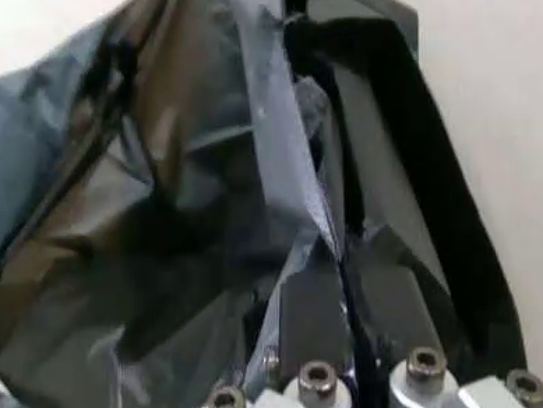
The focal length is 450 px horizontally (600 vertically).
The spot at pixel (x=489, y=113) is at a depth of 39.6 centimeters.
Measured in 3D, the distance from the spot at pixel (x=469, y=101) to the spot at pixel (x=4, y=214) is 36.8 centimeters.
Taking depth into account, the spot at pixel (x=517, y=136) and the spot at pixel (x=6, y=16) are 54.9 centimeters apart.
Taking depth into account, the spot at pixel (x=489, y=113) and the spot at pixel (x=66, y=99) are 33.8 centimeters apart.
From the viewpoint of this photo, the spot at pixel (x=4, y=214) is 29.1 centimeters away.
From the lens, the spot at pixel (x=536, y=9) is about 36.8 centimeters away.
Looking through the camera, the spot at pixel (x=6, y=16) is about 53.7 centimeters away.
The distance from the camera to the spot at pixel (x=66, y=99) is 30.3 centimeters.
